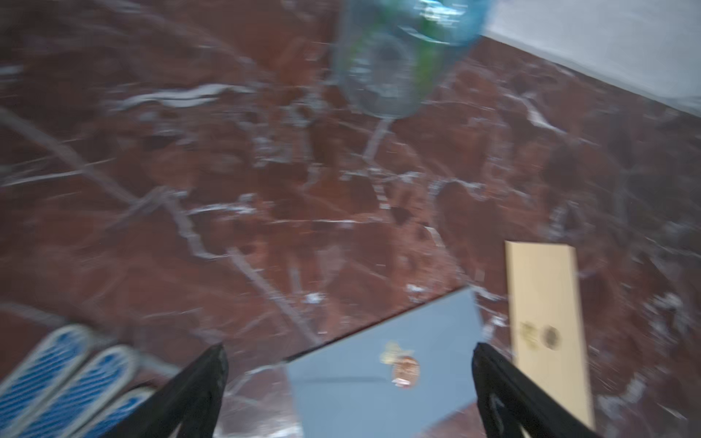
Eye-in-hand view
**Question:** Please report the distance between the lens and the spot at pixel (x=116, y=323). Report lengths in centimetres.
**Answer:** 20.3 cm.

**Question:** Could you estimate how far the spot at pixel (x=319, y=104) is from the camera (centimetres)?
**Answer:** 27.7 cm.

**Question:** depth of the spot at pixel (x=79, y=392)
Report lengths in centimetres.
**Answer:** 18.7 cm.

**Question:** If I'm looking through this camera, how far away is the spot at pixel (x=192, y=302) (centimetres)?
**Answer:** 21.9 cm.

**Question:** Is the spot at pixel (x=239, y=68) less than 40 cm out from the lens? Yes or no?
**Answer:** Yes.

**Question:** Please tell me the depth of the spot at pixel (x=237, y=62) as seen from the camera. Report lengths in centimetres.
**Answer:** 26.1 cm.

**Question:** i need the depth for the spot at pixel (x=593, y=142)
Report lengths in centimetres.
**Answer:** 38.7 cm.

